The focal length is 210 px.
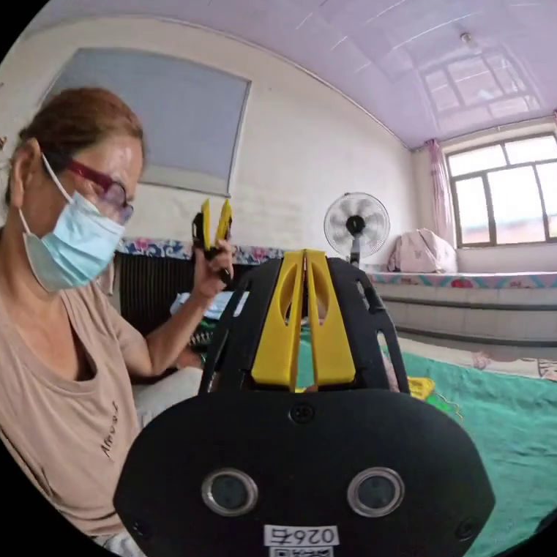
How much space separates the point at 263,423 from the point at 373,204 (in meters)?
1.798

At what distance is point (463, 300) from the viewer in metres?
1.219

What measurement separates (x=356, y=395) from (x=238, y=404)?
3.2 centimetres

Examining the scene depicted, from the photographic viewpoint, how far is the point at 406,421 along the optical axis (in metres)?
0.040

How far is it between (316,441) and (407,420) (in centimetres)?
2.5

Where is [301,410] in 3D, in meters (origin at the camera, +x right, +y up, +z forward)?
(0.005, -0.036, 0.051)

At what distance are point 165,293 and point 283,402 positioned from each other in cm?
153.7

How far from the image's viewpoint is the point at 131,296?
124.9 cm

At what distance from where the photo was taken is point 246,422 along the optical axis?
0.048 metres

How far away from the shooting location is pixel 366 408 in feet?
0.151

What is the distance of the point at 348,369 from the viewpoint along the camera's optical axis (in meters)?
0.062

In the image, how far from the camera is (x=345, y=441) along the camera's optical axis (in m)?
0.041

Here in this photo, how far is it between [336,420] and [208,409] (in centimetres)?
3.5

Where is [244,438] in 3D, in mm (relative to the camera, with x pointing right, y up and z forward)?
(-10, -41, 45)

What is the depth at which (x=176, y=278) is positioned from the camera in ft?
4.565

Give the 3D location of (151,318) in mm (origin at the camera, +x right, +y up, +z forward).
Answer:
(-908, -295, 1322)

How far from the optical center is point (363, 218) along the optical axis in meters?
1.564

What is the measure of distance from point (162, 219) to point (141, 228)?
17.0 centimetres
